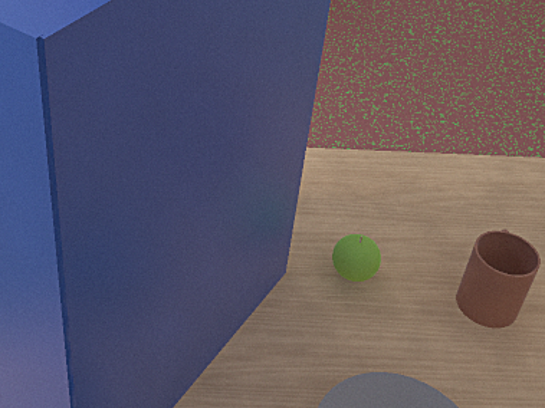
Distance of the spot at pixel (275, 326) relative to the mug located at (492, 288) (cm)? 28.1
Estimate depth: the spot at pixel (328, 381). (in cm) 101.3
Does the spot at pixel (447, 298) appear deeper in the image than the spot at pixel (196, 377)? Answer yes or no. yes
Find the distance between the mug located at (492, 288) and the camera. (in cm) 106.2
